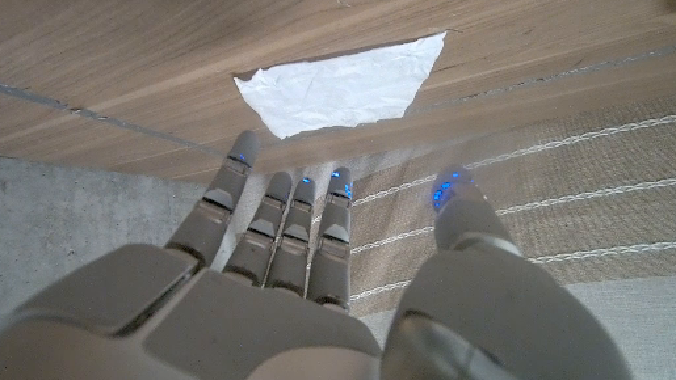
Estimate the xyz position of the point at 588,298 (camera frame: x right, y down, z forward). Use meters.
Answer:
(0.494, 0.203, 0.619)

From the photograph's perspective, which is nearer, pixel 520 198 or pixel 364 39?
pixel 364 39

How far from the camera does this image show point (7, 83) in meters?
0.230

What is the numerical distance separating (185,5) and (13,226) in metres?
0.453

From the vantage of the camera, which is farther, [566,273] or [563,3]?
[566,273]

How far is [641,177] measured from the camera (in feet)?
2.019

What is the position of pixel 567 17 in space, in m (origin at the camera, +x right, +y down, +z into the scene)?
(0.197, -0.136, 0.290)

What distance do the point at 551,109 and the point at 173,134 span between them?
0.646m

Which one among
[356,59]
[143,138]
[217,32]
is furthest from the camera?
[143,138]

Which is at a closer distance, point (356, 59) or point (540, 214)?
point (356, 59)

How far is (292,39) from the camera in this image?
245mm

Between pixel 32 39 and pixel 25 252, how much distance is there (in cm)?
37.4

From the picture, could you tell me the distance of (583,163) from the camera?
2.108 ft

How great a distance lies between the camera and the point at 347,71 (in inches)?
11.82

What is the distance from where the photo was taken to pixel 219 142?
47.2cm

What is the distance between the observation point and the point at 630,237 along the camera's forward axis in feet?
2.005

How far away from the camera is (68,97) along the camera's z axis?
0.879 feet

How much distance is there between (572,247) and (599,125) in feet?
0.744

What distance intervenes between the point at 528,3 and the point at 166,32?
275 mm

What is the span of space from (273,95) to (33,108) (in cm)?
23.8

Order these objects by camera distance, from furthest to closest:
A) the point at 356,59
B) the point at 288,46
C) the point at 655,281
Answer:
1. the point at 655,281
2. the point at 356,59
3. the point at 288,46

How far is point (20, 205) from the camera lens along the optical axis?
39.7 cm

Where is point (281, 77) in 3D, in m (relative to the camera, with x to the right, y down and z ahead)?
(-0.056, -0.099, 0.291)
